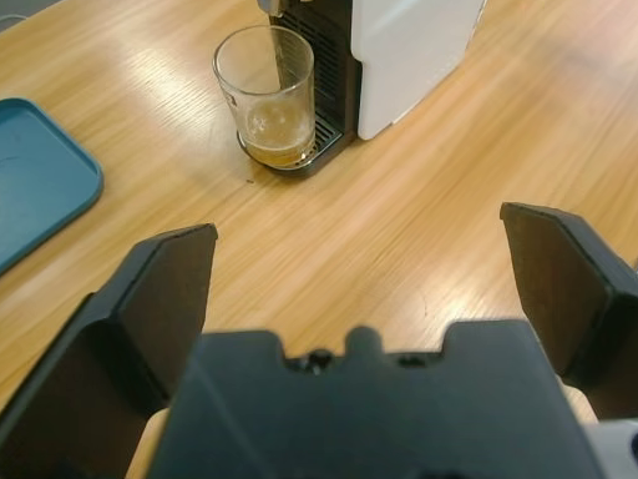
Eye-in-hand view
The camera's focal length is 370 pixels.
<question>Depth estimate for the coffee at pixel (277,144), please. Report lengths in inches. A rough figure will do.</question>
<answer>Depth: 12 inches.</answer>
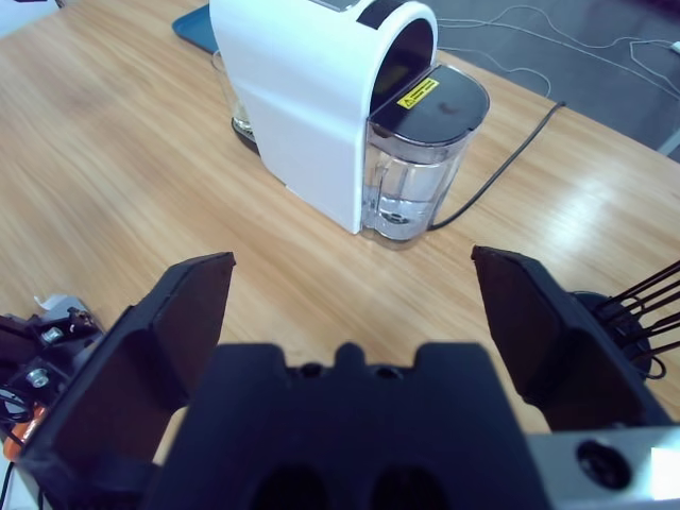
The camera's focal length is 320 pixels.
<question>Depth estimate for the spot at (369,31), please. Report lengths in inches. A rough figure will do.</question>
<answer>Depth: 9 inches.</answer>
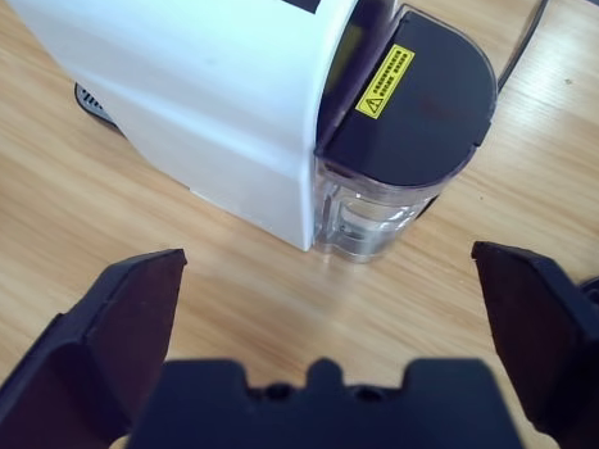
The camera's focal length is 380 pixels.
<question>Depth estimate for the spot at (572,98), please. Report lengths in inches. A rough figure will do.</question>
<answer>Depth: 16 inches.</answer>
